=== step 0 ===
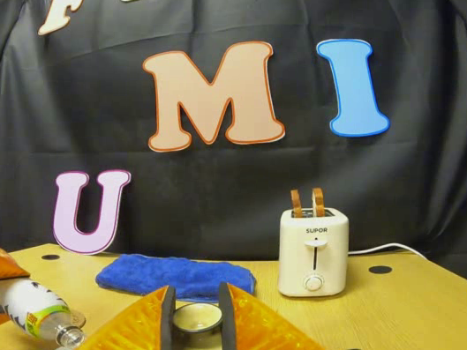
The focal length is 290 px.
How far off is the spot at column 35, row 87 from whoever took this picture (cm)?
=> 83.3 cm.
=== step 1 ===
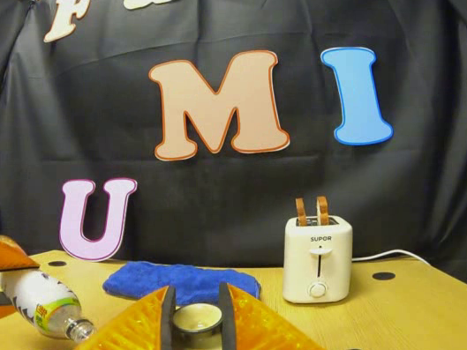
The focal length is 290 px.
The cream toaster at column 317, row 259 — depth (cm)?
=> 44.6 cm.
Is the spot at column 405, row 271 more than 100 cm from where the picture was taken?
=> No.
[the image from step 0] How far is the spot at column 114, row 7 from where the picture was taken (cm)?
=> 82.3 cm.
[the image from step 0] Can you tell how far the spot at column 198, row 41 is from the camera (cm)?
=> 74.9 cm.
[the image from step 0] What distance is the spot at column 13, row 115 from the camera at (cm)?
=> 84.5 cm.
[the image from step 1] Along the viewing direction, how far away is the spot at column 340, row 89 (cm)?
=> 66.6 cm.
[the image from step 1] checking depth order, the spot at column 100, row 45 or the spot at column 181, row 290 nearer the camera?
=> The spot at column 181, row 290.
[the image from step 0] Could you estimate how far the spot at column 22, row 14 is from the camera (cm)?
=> 91.0 cm.
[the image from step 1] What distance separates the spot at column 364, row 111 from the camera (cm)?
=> 64.9 cm.
